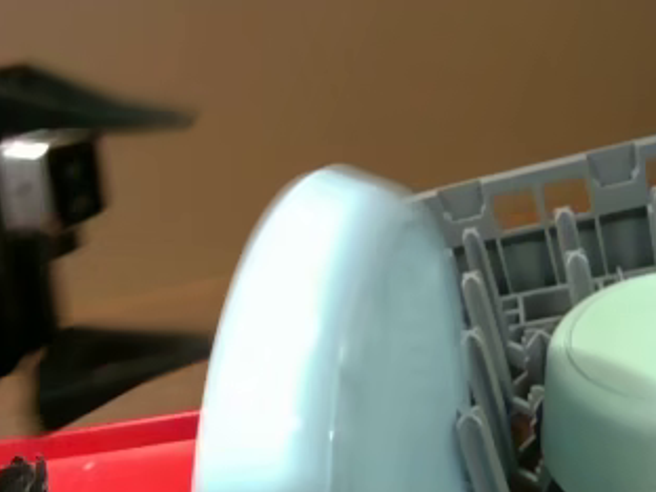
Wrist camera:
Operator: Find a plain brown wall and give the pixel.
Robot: (545, 3)
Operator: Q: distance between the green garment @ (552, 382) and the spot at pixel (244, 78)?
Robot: No green garment in view, so I can't say.
